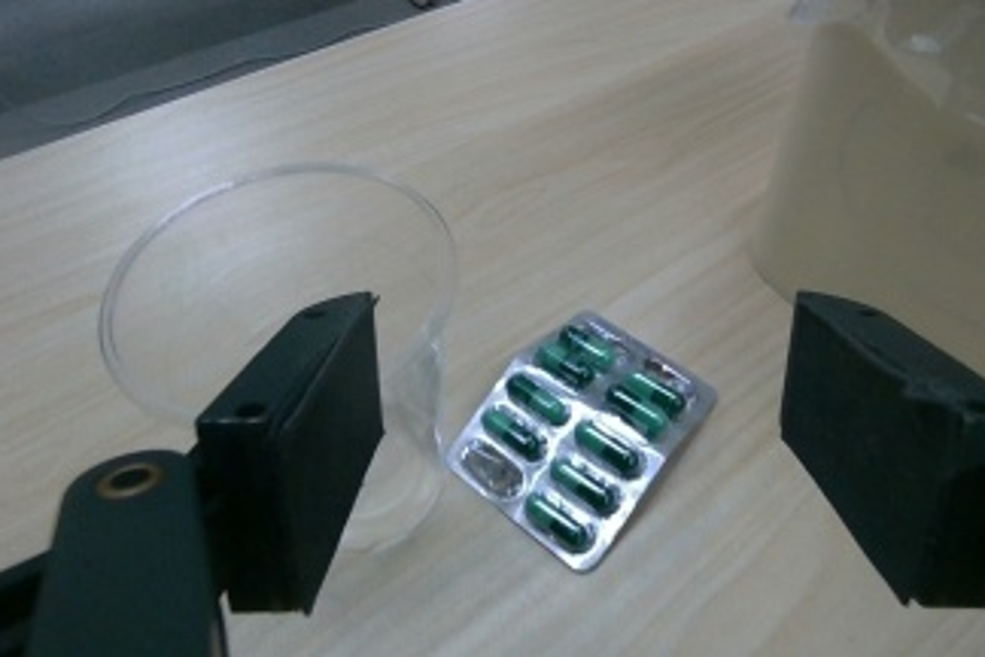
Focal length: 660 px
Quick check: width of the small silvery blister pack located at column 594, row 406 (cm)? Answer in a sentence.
It measures about 5.9 cm.

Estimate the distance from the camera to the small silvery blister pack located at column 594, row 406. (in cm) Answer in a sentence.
It's 21.7 cm away.

